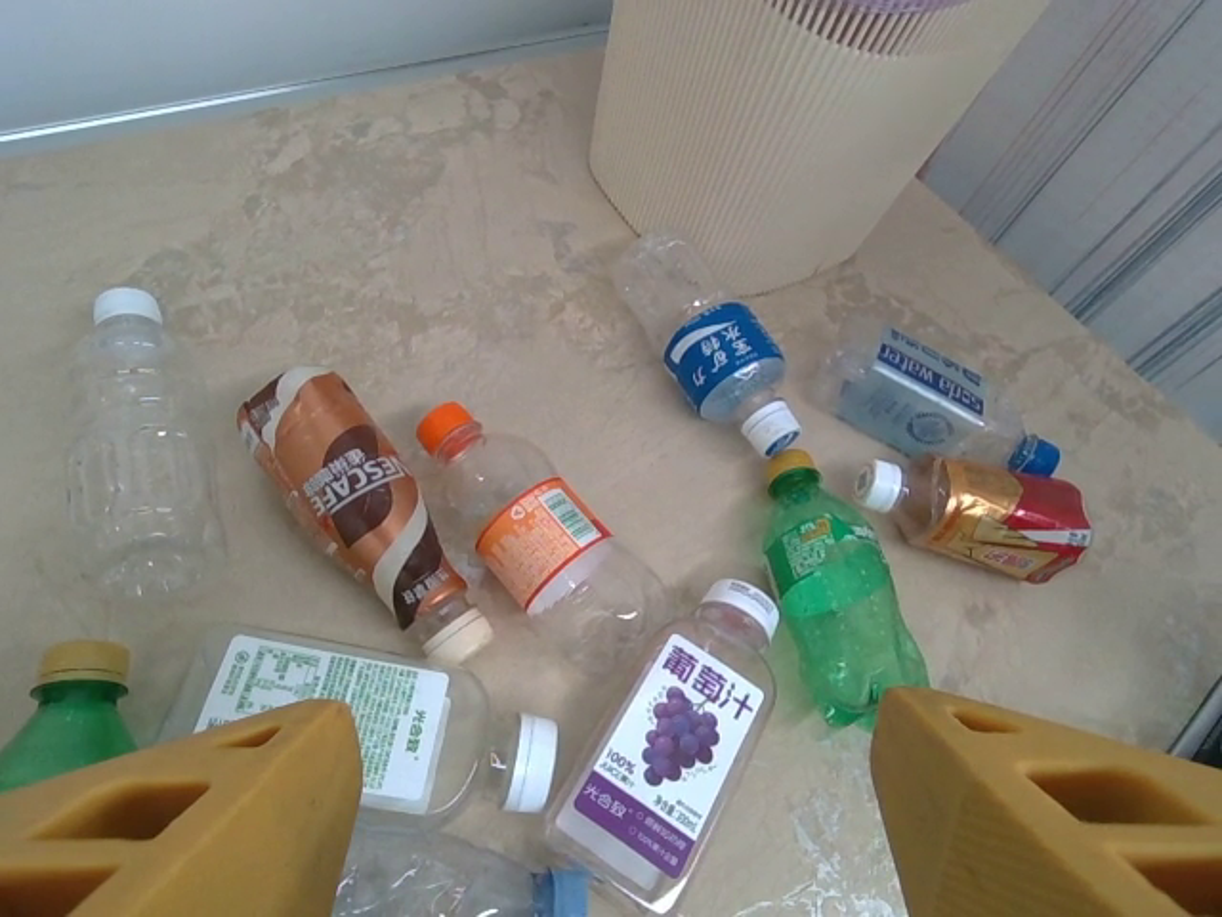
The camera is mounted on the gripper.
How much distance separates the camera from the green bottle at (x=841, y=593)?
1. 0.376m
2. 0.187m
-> 1. 0.376m
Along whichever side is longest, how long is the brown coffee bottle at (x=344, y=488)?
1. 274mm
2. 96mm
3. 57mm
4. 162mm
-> 4. 162mm
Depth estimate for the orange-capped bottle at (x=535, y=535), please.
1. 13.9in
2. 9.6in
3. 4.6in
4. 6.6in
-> 1. 13.9in
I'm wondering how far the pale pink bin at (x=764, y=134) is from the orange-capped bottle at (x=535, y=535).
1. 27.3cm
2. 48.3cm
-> 1. 27.3cm
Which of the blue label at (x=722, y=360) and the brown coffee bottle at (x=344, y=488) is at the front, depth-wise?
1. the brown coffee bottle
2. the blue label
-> 1. the brown coffee bottle
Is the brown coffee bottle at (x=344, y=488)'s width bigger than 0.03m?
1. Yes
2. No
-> 1. Yes
